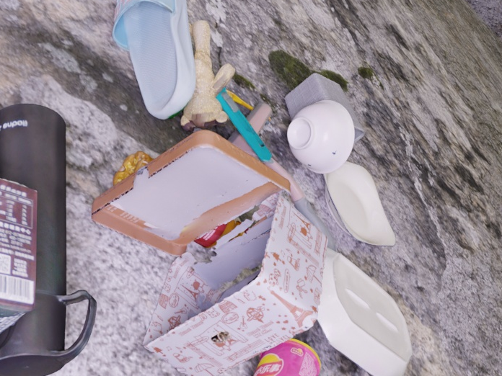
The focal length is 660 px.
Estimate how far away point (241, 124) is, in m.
0.926
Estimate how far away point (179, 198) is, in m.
0.738
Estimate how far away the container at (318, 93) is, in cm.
113.4
